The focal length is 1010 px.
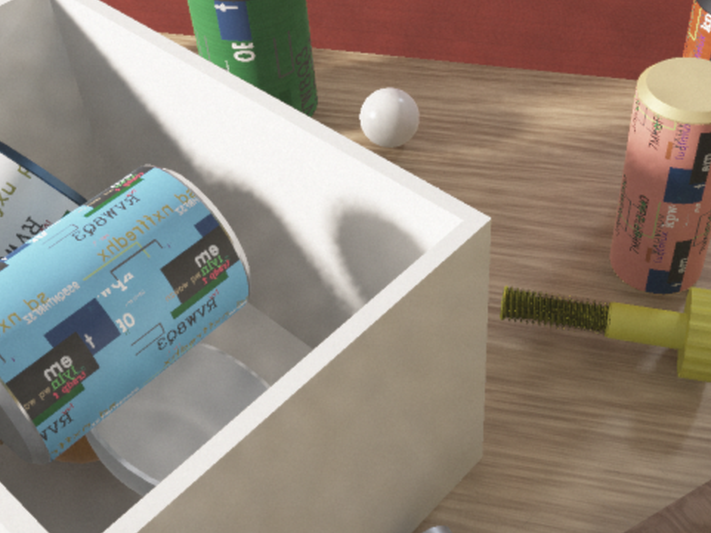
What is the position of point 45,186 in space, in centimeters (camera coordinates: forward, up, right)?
(46.7, 3.7, -14.3)

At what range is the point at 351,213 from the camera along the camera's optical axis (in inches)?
17.67

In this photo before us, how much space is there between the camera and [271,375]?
1.823 ft

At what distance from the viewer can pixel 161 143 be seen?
0.548 metres

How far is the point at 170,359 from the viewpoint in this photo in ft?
1.335

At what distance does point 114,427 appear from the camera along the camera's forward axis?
465mm

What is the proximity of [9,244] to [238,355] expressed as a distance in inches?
5.94

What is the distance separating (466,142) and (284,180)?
0.238 m

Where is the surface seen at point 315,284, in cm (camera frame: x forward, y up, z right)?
(51.6, -0.9, -2.0)

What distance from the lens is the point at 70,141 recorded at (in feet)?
1.967

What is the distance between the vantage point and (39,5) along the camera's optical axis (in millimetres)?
538

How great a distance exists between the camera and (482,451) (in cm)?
51.8
